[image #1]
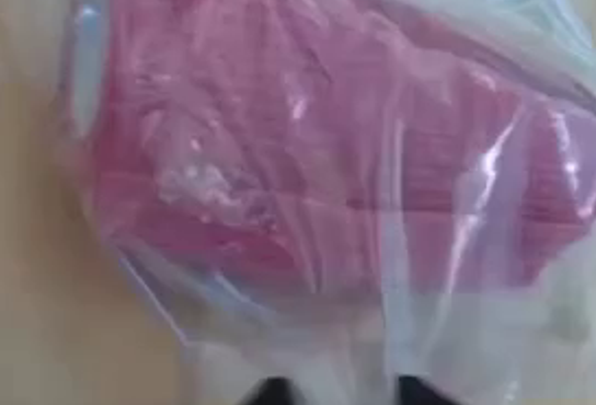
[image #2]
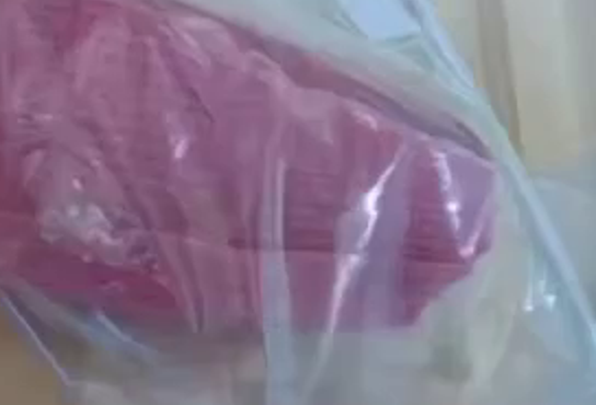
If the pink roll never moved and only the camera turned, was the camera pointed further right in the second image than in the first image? Yes.
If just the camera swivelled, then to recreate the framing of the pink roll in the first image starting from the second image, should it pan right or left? Left.
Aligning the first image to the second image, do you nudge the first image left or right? Left.
